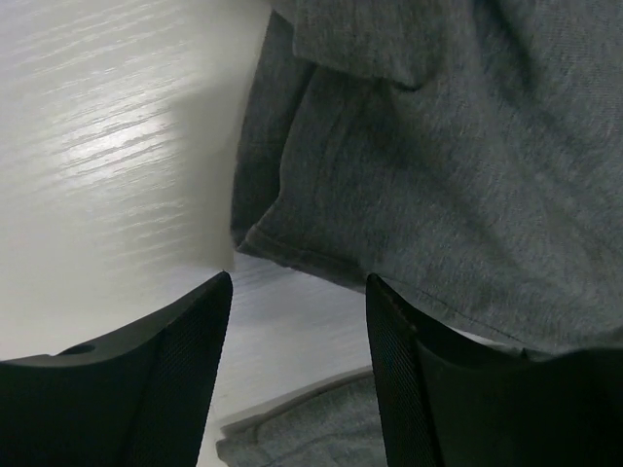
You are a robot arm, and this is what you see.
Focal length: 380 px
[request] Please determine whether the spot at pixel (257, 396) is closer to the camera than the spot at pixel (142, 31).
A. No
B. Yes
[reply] A
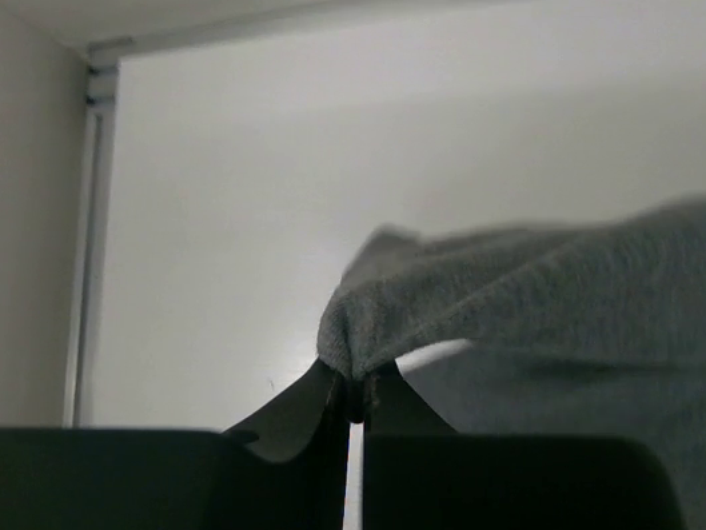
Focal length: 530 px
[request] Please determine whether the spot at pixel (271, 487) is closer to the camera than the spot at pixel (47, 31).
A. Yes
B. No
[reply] A
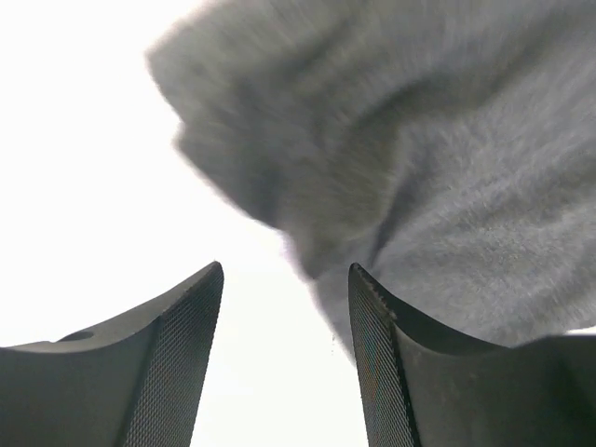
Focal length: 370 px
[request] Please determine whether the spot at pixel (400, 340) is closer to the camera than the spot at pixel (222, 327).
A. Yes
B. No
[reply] A
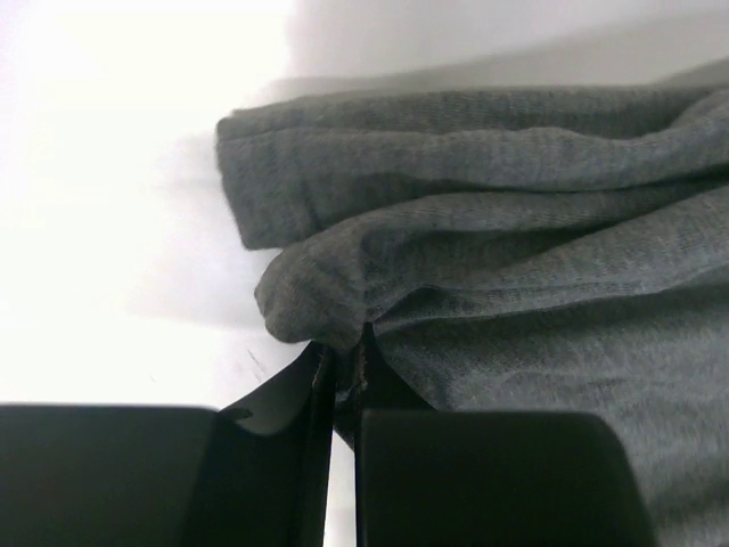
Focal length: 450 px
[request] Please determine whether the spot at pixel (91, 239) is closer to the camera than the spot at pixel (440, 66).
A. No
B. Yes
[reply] A
